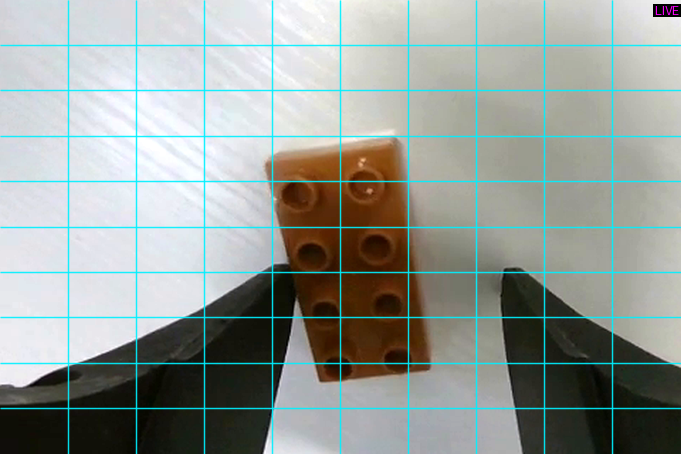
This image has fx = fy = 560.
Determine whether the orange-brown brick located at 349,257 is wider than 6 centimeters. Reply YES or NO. NO.
